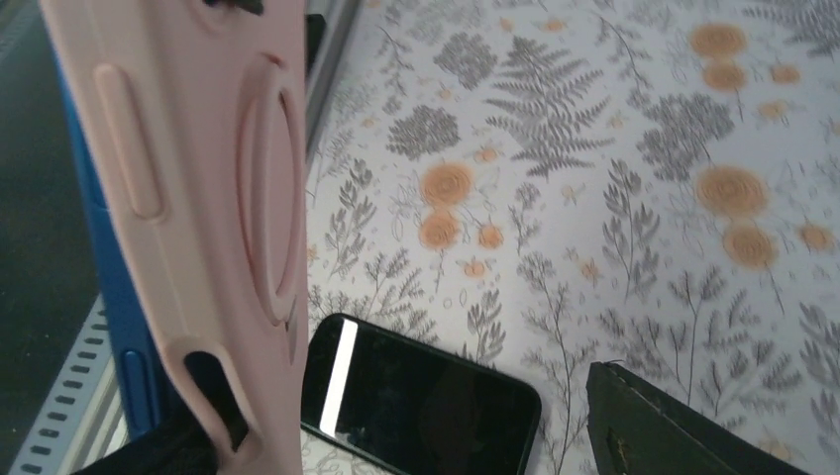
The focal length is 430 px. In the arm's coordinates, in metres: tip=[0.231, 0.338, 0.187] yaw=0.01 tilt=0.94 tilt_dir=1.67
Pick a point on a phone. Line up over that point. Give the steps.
Phone: at (430, 415)
Where the gripper would land: (472, 439)
Gap right in the picture ≈ -0.025 m
Gap up in the picture ≈ 0.013 m
Picture right, in the arm's axes = (cos(yaw), sin(yaw)) = (cos(0.01), sin(0.01)) = (1.000, 0.010)
Picture up, in the arm's axes = (-sin(yaw), cos(yaw)) = (-0.010, 1.000)
Move = gap right × picture right + gap up × picture up = -0.025 × (1.000, 0.010) + 0.013 × (-0.010, 1.000) = (-0.025, 0.013) m
New position = tip + move = (0.231, 0.338) + (-0.025, 0.013) = (0.206, 0.351) m
Length of the move = √((-0.025)² + 0.013²) = 0.028 m
Already lined up (within 0.02 m)? 0.028 ≥ 0.02, so no
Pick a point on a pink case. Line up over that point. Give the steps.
Pink case: at (182, 68)
Where the gripper would land: (472, 439)
Gap right in the picture ≈ -0.018 m
Gap up in the picture ≈ 0.024 m
Picture right, in the arm's axes = (cos(yaw), sin(yaw)) = (cos(0.01), sin(0.01)) = (1.000, 0.010)
Picture up, in the arm's axes = (-sin(yaw), cos(yaw)) = (-0.010, 1.000)
Move = gap right × picture right + gap up × picture up = -0.018 × (1.000, 0.010) + 0.024 × (-0.010, 1.000) = (-0.018, 0.024) m
New position = tip + move = (0.231, 0.338) + (-0.018, 0.024) = (0.213, 0.362) m
Length of the move = √((-0.018)² + 0.024²) = 0.030 m
Already lined up (within 0.02 m)? 0.030 ≥ 0.02, so no
